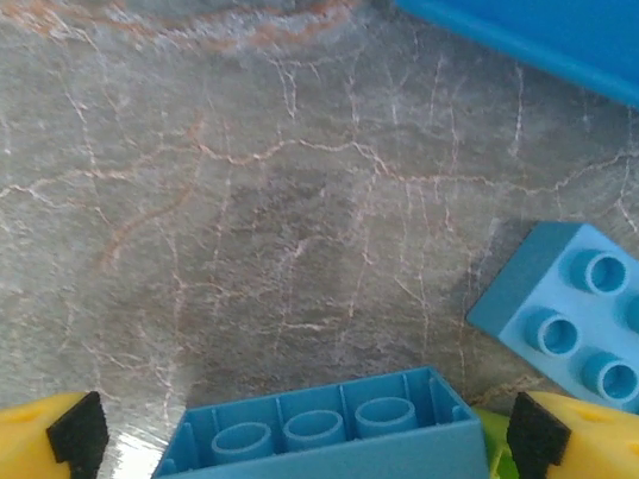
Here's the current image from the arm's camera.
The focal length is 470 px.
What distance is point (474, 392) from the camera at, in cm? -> 12.1
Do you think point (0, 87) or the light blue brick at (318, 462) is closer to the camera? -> light blue brick at (318, 462)
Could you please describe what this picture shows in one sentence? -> Two blue toy building bricks lie on a grey stone-like surface, with a bright blue object in the top right corner, a bit of something green near the bottom, and yellow and black gripper fingertips at the lower left and right edges.
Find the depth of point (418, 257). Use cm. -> 11.8
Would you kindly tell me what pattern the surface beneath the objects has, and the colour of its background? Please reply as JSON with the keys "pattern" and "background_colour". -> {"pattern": "irregular, branching pale and rusty veins, like marble or stone", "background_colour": "grey"}
